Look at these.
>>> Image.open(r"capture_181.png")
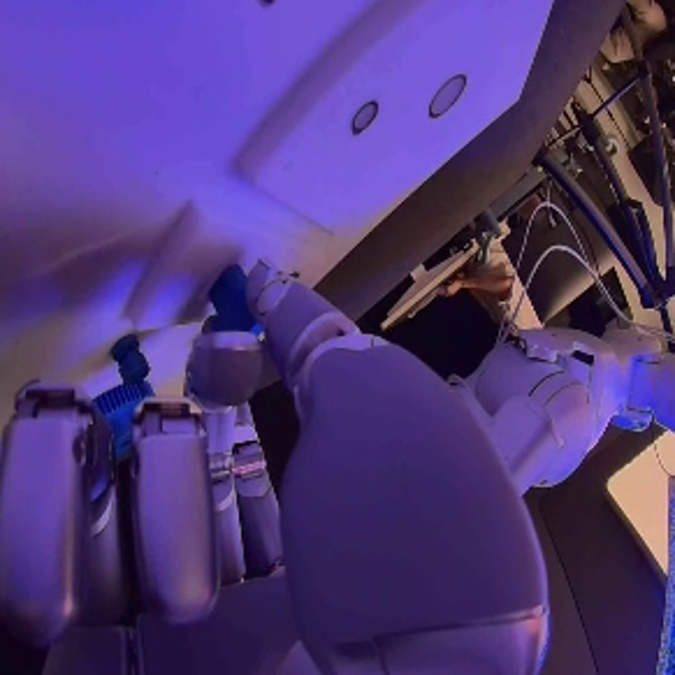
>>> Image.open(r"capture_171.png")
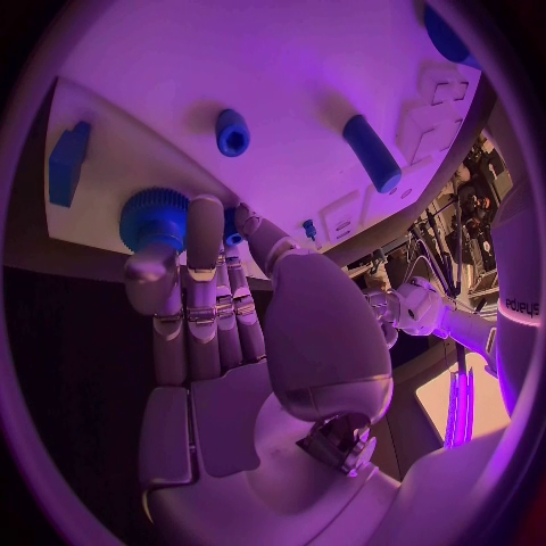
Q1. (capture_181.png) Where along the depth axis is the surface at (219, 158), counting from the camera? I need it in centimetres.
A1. 8.9 cm

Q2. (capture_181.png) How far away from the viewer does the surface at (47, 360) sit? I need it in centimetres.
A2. 8.7 cm

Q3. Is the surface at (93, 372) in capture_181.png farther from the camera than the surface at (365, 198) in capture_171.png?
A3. Nope

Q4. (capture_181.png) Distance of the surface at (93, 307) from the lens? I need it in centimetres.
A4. 9.2 cm

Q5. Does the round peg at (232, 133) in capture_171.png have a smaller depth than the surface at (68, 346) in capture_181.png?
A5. Yep

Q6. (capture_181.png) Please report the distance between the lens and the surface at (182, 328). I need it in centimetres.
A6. 15.7 cm

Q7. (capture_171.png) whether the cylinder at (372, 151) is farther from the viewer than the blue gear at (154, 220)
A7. Nope

